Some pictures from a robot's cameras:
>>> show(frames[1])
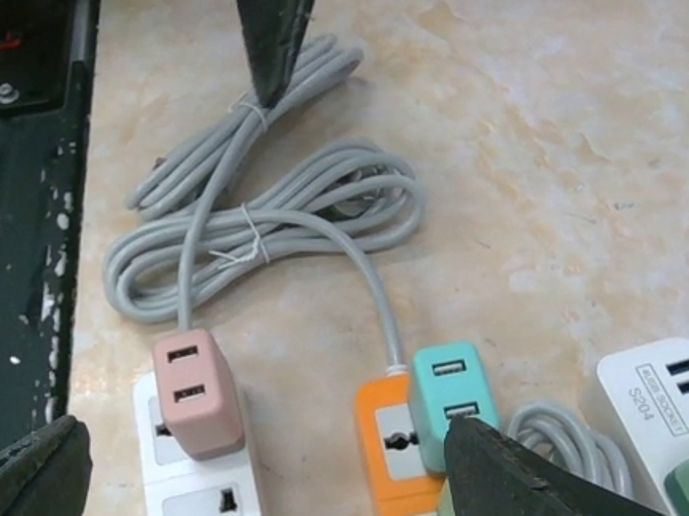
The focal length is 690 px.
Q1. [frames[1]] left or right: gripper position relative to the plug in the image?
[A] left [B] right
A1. [B]

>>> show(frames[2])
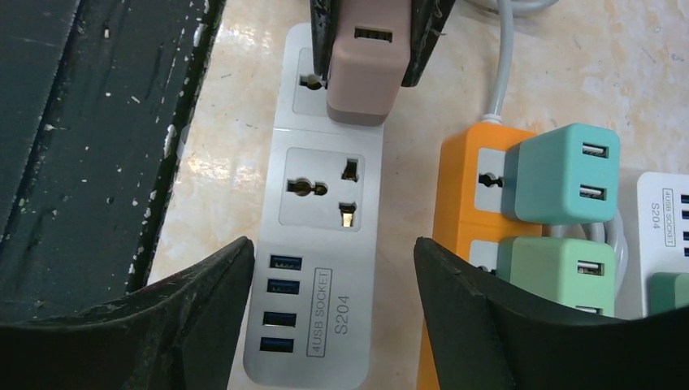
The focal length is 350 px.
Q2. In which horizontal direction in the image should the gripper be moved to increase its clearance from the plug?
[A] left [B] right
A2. [A]

